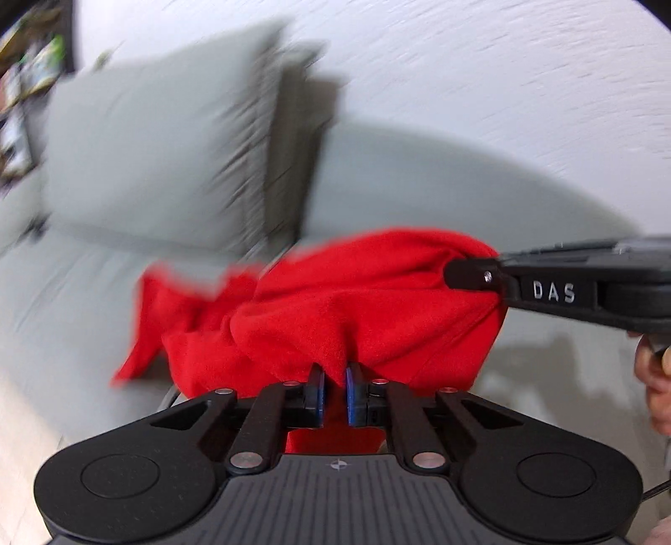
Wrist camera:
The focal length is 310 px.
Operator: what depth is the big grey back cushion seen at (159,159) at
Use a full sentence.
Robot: The distance between the lens and the big grey back cushion seen at (159,159) is 489 mm.
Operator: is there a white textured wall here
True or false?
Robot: True
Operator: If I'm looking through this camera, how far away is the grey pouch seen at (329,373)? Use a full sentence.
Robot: I don't see a grey pouch.
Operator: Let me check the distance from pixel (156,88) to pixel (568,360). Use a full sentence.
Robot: The real-world distance between pixel (156,88) and pixel (568,360) is approximately 982 mm.
